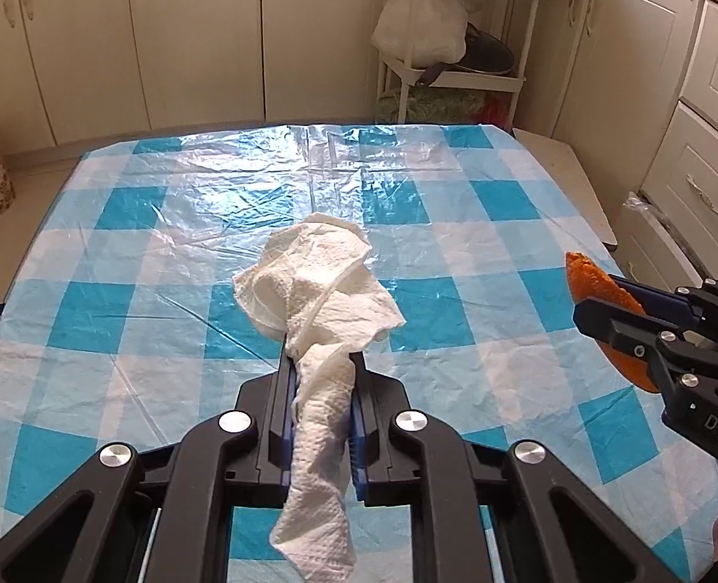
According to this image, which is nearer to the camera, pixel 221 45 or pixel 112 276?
pixel 112 276

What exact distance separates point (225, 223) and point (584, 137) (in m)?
0.883

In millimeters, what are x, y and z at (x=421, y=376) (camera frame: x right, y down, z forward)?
(36, 49, 220)

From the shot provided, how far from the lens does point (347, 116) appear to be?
111.3cm

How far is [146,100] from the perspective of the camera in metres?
0.935

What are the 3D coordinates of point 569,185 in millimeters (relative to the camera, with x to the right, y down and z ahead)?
(435, -200, 693)

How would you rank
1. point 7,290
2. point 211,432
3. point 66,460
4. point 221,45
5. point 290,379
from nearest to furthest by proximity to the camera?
point 211,432
point 290,379
point 66,460
point 7,290
point 221,45

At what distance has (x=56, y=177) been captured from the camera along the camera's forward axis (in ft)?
3.145

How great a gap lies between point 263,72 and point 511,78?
690 millimetres

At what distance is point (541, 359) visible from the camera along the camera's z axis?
0.764ft

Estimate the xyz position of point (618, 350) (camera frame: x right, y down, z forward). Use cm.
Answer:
(11.1, 2.8, 13.9)

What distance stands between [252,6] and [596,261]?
0.998m

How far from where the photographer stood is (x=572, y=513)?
0.055 metres

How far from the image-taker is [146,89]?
2.982ft

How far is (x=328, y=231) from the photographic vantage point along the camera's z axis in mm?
137

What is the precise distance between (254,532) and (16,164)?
1.497m

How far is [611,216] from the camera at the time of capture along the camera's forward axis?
74.1cm

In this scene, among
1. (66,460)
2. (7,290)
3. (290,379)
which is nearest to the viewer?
(290,379)

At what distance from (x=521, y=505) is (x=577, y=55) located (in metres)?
1.025

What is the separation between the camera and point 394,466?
2.90 inches

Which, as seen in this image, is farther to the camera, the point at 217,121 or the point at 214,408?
the point at 217,121

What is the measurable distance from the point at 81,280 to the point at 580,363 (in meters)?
0.352

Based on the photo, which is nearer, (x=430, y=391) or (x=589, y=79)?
(x=430, y=391)
